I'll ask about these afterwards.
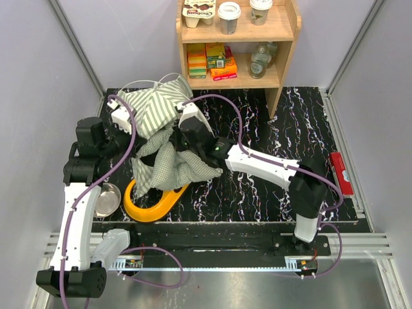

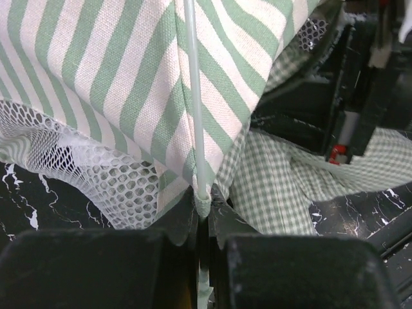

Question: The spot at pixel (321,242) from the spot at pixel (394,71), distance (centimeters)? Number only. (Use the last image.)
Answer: 12.8

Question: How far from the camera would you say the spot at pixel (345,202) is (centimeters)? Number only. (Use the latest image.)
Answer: 43.8

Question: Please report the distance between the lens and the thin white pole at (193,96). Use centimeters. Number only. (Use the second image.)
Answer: 10.4

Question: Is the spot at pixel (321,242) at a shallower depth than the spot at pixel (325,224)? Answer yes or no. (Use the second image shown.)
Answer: yes

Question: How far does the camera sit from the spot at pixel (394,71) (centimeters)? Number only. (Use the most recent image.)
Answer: 12.1

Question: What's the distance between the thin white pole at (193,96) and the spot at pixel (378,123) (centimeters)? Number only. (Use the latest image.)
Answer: 11.7

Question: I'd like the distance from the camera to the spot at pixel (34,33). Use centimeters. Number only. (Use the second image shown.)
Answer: 12.4

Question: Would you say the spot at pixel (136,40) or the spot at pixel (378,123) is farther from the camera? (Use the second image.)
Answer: spot at pixel (378,123)

